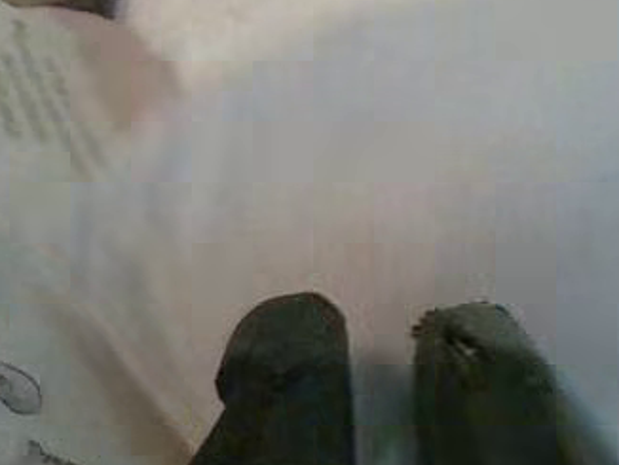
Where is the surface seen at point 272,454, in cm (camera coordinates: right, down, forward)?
(-0.3, 1.9, 6.7)

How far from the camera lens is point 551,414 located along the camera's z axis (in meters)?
0.07

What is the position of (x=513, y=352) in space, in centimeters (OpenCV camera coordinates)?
(2.1, 1.2, 8.0)

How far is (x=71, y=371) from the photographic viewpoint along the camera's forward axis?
0.28 metres

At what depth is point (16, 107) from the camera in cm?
52.2

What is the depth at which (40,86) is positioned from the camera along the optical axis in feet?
1.94

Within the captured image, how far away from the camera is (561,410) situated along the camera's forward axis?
71 millimetres

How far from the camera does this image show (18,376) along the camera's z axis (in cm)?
26.1

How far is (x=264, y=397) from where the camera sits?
0.07m

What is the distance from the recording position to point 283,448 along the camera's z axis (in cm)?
6.7

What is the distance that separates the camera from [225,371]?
0.09 metres
